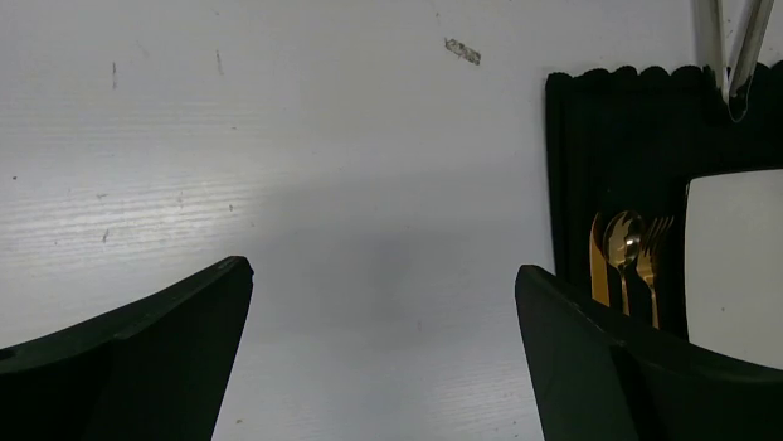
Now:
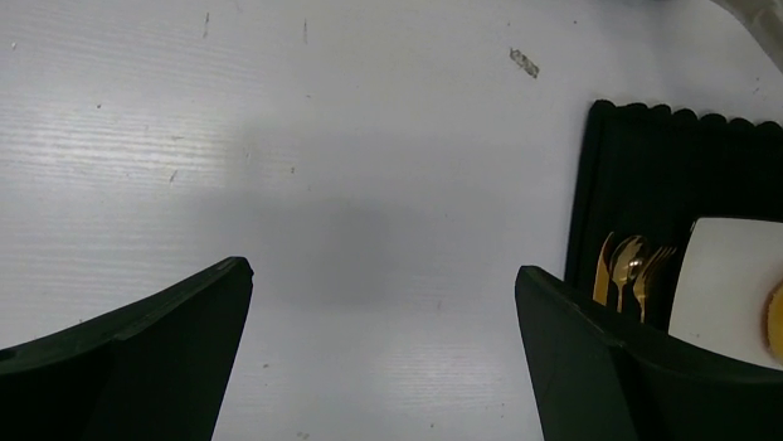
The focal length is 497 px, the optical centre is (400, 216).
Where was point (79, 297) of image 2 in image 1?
hidden
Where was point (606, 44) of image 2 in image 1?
[549, 15]
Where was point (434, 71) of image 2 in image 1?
[366, 77]
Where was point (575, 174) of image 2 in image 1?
[545, 157]
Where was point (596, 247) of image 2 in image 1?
[583, 232]
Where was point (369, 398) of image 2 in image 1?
[361, 439]
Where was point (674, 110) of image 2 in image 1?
[640, 70]
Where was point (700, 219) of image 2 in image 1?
[693, 181]
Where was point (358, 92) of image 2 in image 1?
[287, 114]
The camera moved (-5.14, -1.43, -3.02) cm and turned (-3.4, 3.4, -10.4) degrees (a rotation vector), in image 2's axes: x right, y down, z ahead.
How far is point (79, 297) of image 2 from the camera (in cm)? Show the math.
In image 1: hidden, so can't triangulate
Estimated depth ≈ 31.8 cm
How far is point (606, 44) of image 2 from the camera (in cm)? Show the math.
In image 1: (549, 15)
Lens distortion: small
Without the rotation = (549, 15) rotated by (3.4, -3.4, 10.4) degrees = (557, 12)
Parallax in x = 557 - 606 = -49 px
Pixels from centre = 557 - 400 = 157 px
Depth = (focal length · move right - pixels from centre · move ahead) / parallax = (497 · (-5.14) - 157 · (-3.02)) / (-49) = (-2554.58 - (-474.14)) / (-49) = -2080.44 / (-49) = 42.5 cm
